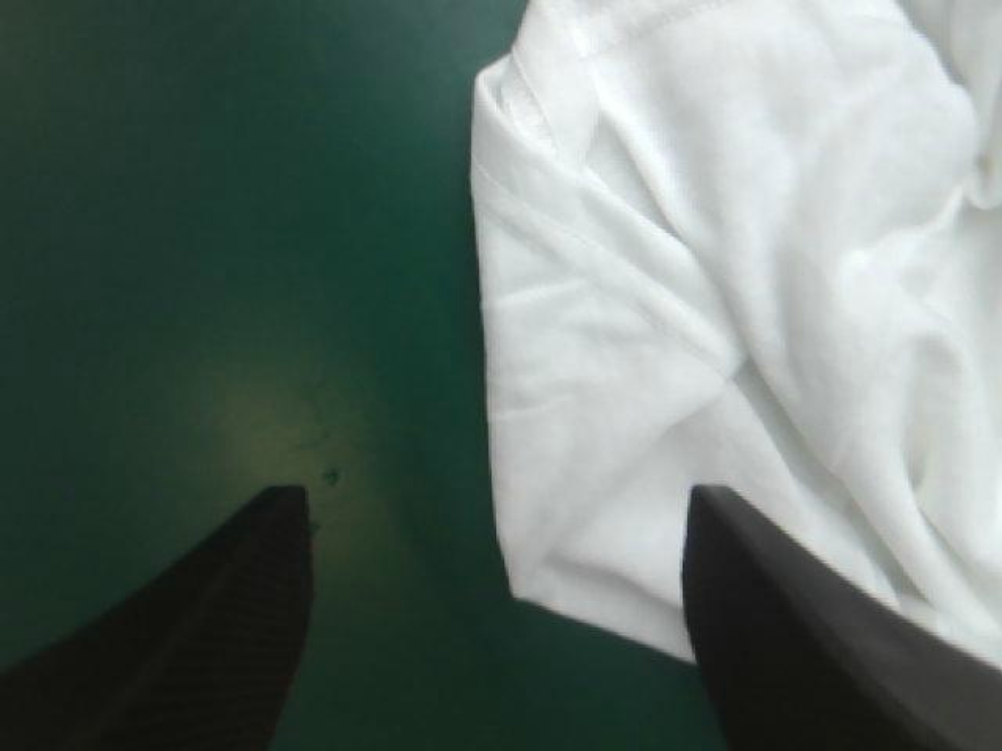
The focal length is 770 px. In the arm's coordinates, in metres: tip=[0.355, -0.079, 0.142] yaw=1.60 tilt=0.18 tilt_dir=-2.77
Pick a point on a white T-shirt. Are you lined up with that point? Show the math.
White T-shirt: at (739, 196)
Where the gripper would land: (515, 423)
Offset right in the picture ≈ 0.048 m
Offset up in the picture ≈ 0.050 m
Picture right, in the arm's axes = (cos(yaw), sin(yaw)) = (cos(1.60), sin(1.60)) = (-0.029, 1.000)
Picture up, in the arm's axes = (-sin(yaw), cos(yaw)) = (-1.000, -0.029)
Move = offset right * picture right + offset up * picture up = 0.048 * (-0.029, 1.000) + 0.050 * (-1.000, -0.029) = (-0.051, 0.047) m
New position = tip + move = (0.355, -0.079) + (-0.051, 0.047) = (0.304, -0.032) m
Distance to move = sqrt((-0.051)^2 + 0.047^2) = 0.069 m
Lined up (within 0.02 m)? 0.069 >= 0.02, so no
